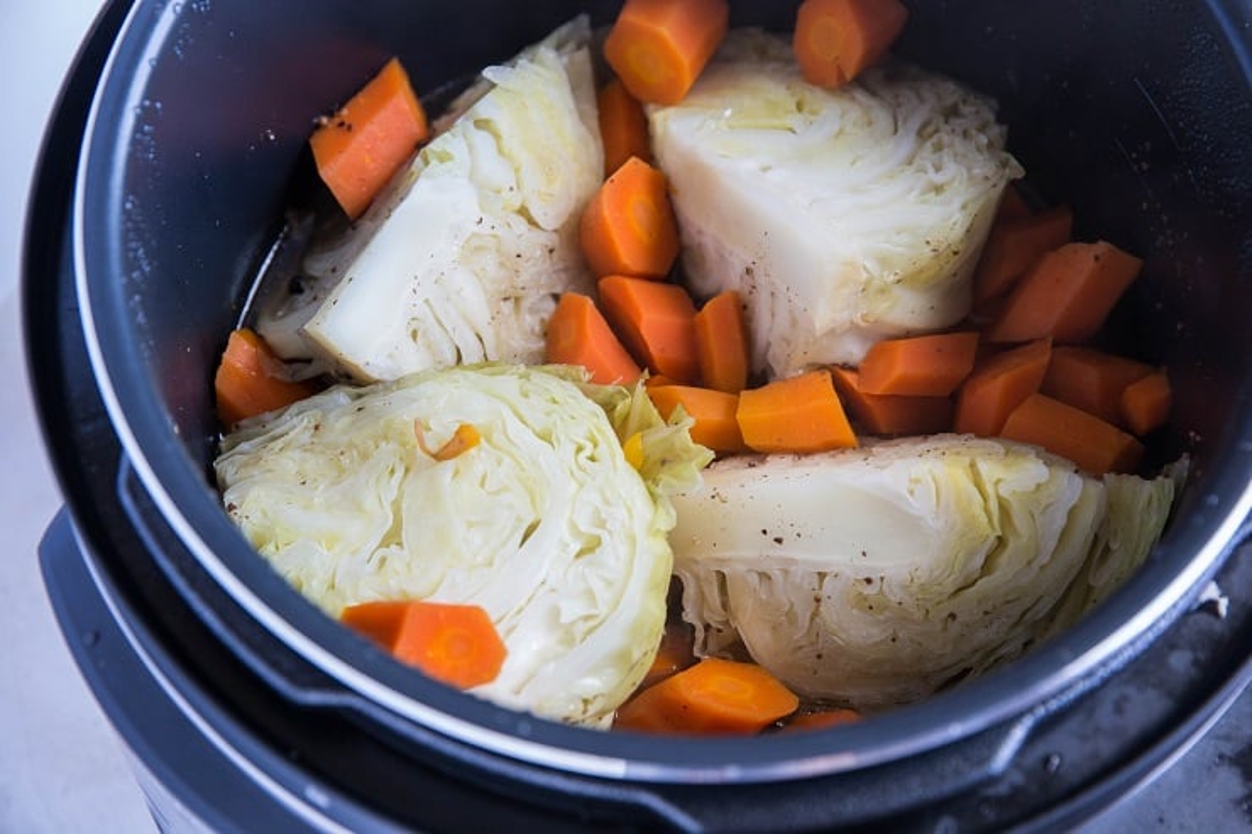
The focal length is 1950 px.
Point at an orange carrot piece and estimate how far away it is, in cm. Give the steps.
Location: (709, 701)
Edges: (618, 711), (794, 694)
Size in the image = sqrt((794 - 618)**2 + (711 - 694)**2) = 177 px
Real size ~ 4.1 cm
Depth = focal length * real size / size in the image = 1950 * 4.1 / 177 = 45.2 cm
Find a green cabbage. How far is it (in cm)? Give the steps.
Location: (904, 560)
Edges: (684, 584), (1161, 526)
Size in the image = sqrt((1161 - 684)**2 + (584 - 526)**2) = 481 px
Real size ~ 11.3 cm
Depth = focal length * real size / size in the image = 1950 * 11.3 / 481 = 45.8 cm
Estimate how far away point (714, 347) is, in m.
0.51
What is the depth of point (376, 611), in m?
0.42
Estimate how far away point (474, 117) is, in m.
0.51
